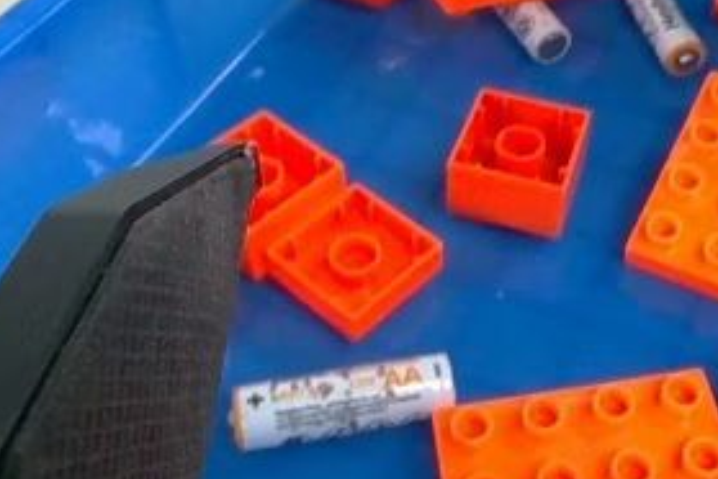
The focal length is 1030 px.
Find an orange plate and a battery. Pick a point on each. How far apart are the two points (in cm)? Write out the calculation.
Orange plate: pixel (613, 457), depth ≈ 19.8 cm
Battery: pixel (397, 392), depth ≈ 21.3 cm
Difference in the image plane ≈ 4.4 cm
Depth difference = 21.3 - 19.8 = 1.5 cm
Distance = sqrt(difference in the image plane^2 + depth difference^2) = sqrt(4.4^2 + 1.5^2) = 4.6 cm
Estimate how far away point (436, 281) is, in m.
0.245
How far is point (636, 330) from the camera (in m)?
0.236
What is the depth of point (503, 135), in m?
0.255
